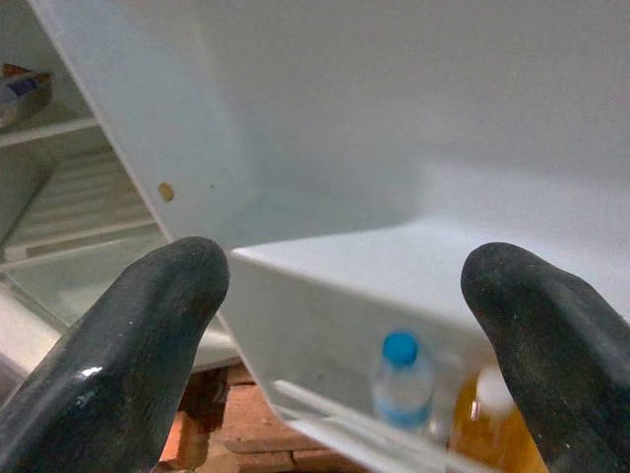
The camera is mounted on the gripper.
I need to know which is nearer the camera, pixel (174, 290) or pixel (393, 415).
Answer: pixel (174, 290)
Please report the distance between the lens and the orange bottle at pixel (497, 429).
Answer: 36.8 cm
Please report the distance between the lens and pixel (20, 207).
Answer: 65.8 cm
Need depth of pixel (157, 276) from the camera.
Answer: 7.3 cm
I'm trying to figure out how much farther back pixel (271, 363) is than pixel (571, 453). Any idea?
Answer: 37.9 cm
